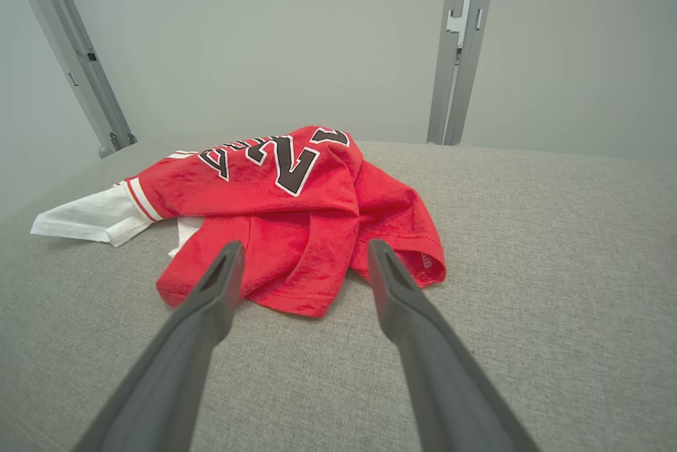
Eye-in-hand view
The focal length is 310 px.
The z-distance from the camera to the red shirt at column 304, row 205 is 10.0 in.
